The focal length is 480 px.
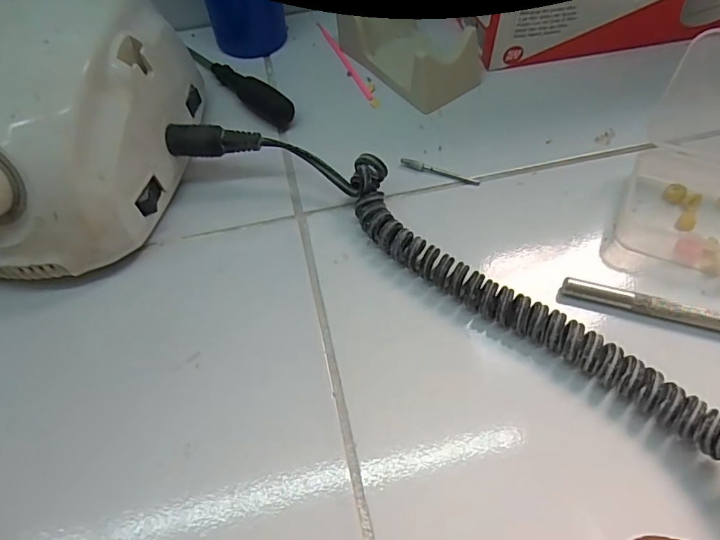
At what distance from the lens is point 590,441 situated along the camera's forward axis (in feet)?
0.60

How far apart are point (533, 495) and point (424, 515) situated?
41 millimetres

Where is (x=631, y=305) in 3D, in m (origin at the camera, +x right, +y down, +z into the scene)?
(0.118, 0.016, 0.207)

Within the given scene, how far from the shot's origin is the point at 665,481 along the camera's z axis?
0.17 m

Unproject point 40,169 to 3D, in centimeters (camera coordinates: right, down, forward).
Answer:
(-12.9, -4.1, 19.3)

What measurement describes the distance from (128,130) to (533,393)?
0.21m

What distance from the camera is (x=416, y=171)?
0.859 ft

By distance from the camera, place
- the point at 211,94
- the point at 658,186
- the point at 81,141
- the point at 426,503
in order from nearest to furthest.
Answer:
the point at 426,503
the point at 81,141
the point at 658,186
the point at 211,94

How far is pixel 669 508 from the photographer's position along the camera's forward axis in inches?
6.71

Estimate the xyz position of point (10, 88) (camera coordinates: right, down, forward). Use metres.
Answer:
(-0.140, -0.073, 0.191)

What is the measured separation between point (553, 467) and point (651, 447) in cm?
3.9

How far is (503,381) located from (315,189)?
137 mm

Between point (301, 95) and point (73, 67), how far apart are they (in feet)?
0.44

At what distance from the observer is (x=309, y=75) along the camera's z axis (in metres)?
0.31

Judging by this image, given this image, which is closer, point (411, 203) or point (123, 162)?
point (123, 162)

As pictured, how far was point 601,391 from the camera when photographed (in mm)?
194

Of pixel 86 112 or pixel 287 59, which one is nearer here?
pixel 86 112

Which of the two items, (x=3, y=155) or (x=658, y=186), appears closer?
(x=3, y=155)

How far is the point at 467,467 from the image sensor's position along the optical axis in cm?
18.2

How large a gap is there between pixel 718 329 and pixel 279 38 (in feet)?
1.00

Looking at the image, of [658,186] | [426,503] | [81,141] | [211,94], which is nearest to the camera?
[426,503]

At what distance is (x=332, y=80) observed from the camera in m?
0.31

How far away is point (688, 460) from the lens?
17.9cm
